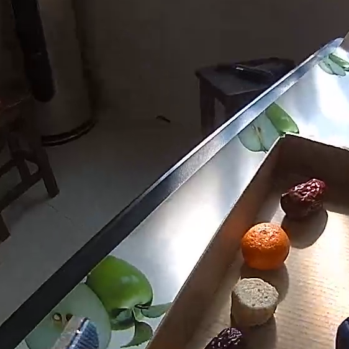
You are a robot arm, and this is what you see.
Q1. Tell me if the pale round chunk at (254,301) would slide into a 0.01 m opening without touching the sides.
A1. no

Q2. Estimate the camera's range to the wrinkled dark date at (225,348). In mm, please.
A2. 211 mm

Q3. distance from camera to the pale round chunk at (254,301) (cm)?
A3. 22 cm

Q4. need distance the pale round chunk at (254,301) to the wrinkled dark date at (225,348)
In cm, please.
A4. 3 cm

